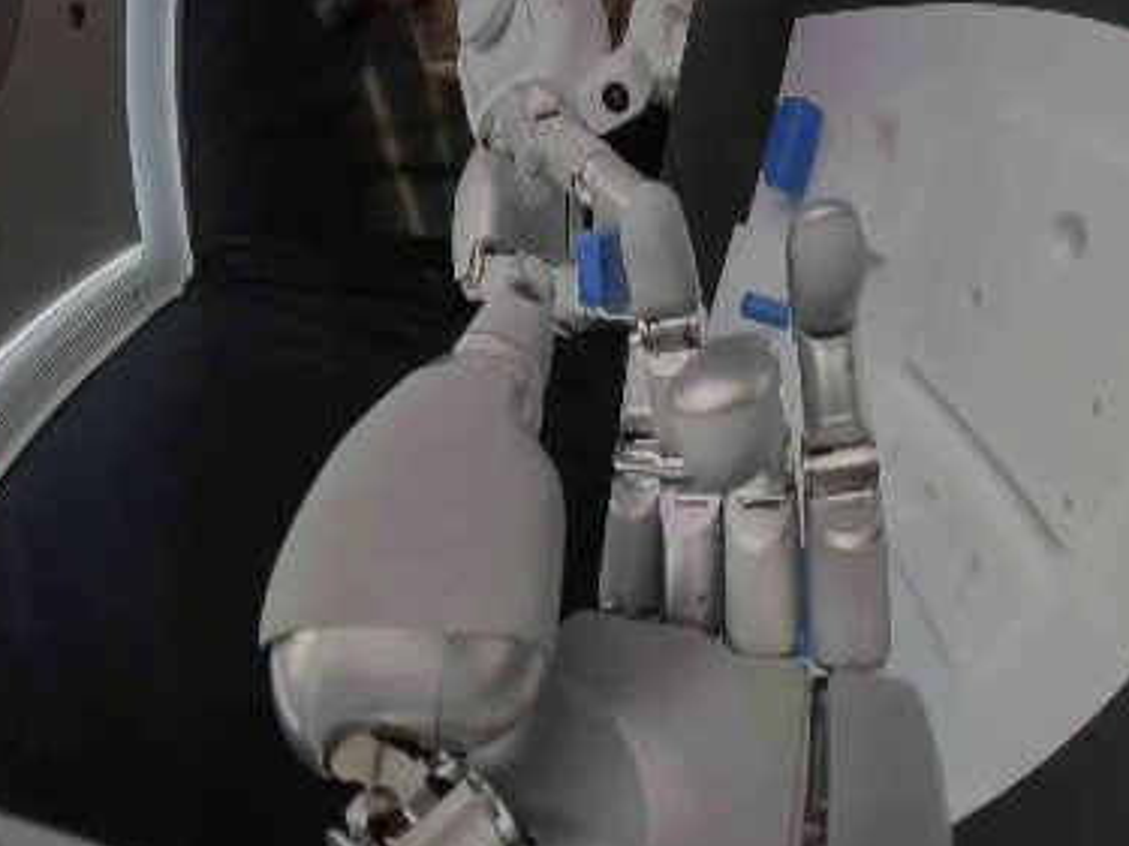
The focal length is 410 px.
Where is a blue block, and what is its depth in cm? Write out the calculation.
Pixel: (790, 152)
Endpoints: (780, 191), (803, 101)
Apparent size = sqrt((803 - 780)**2 + (191 - 101)**2) = 93 px
Physical size ~ 5.7 cm
Distance = focal length * physical size / apparent size = 410 * 5.7 / 93 = 25.1 cm
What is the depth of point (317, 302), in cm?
130.5
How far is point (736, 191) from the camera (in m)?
0.389
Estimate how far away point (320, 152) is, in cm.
113.2
